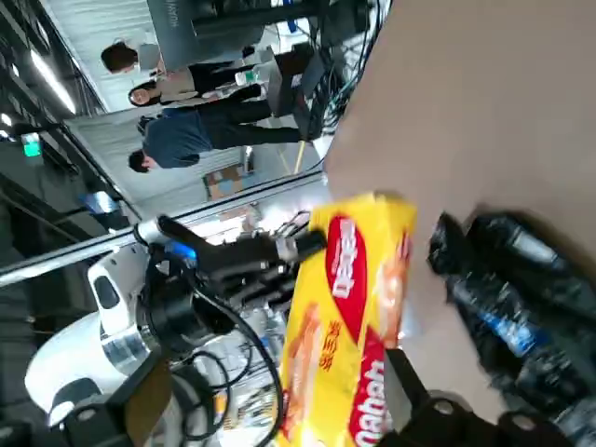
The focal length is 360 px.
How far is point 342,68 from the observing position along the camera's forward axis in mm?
904

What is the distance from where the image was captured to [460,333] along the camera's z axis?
2.569ft

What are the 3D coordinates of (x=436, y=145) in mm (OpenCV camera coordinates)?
(254, -147, 665)

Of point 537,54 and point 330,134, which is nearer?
point 537,54

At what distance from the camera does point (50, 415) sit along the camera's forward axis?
0.306 meters

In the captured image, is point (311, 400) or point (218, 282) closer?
point (311, 400)

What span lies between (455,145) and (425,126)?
8.5 centimetres

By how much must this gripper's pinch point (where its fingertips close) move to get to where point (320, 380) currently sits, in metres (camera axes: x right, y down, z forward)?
(0.023, 0.050, 0.087)

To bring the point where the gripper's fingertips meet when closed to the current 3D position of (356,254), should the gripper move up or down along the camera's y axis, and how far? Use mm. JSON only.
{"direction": "up", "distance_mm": 35}

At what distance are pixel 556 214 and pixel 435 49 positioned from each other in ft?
1.054

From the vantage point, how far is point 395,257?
0.220 metres

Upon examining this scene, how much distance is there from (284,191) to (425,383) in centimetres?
74.3

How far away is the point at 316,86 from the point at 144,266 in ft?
2.599

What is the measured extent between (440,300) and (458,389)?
242 mm

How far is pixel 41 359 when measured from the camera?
1.132ft

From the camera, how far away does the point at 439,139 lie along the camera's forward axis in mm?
652

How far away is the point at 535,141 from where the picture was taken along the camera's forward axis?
1.554 ft

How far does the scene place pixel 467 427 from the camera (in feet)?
0.297

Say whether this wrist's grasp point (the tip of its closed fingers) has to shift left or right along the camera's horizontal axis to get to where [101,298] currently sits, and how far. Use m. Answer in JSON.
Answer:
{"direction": "left", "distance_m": 0.154}

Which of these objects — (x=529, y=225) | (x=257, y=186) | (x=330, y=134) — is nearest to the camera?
(x=529, y=225)

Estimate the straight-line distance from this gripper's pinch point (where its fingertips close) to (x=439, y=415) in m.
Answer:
0.078

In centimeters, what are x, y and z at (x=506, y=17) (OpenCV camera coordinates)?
(26.6, -26.7, 45.9)

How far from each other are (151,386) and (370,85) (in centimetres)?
81.1

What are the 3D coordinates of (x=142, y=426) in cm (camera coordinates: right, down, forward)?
(-5.1, 6.6, 11.7)

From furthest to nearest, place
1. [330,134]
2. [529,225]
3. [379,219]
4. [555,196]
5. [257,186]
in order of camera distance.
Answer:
1. [257,186]
2. [330,134]
3. [529,225]
4. [555,196]
5. [379,219]

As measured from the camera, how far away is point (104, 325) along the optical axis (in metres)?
0.303
